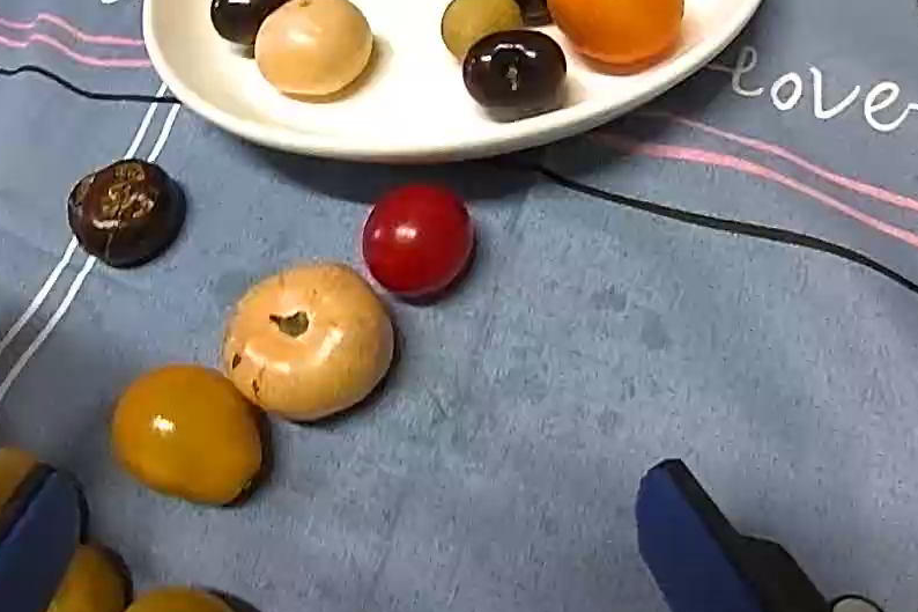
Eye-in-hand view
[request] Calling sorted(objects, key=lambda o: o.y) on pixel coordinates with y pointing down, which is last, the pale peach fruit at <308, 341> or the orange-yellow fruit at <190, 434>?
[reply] the orange-yellow fruit
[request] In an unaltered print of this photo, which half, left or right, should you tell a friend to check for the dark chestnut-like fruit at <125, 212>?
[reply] left
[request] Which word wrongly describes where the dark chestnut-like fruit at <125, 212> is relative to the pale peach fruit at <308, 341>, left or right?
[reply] right
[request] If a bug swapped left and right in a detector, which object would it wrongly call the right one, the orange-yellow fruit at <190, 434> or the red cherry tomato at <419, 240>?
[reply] the orange-yellow fruit
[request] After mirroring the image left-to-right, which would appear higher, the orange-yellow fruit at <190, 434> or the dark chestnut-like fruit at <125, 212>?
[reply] the dark chestnut-like fruit
